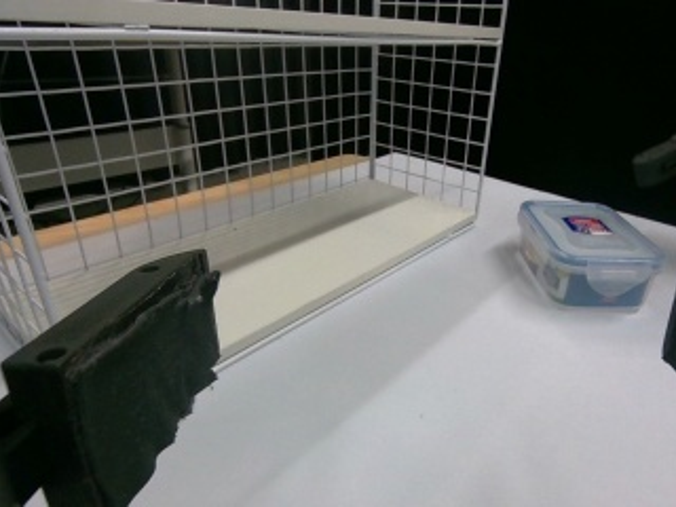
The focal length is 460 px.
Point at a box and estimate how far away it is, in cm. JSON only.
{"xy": [594, 260], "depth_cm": 34.8}
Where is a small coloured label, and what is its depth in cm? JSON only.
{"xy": [588, 227], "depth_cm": 39.8}
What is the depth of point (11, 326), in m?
0.29
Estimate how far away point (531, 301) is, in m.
0.38
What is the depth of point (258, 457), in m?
0.23
